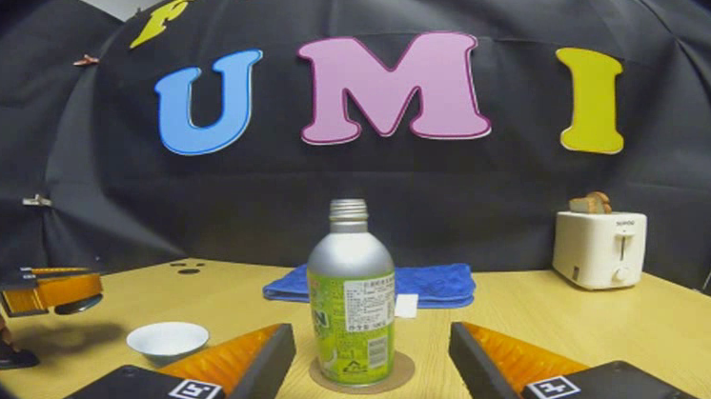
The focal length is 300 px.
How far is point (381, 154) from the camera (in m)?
0.57
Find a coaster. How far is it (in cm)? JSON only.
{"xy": [403, 365], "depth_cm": 27.1}
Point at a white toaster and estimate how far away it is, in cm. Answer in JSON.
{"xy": [599, 239], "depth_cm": 37.1}
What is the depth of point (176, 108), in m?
0.56
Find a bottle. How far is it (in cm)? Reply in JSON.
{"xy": [353, 298], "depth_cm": 21.5}
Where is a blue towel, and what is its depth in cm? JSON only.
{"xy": [441, 284], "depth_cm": 48.5}
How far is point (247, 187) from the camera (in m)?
0.63
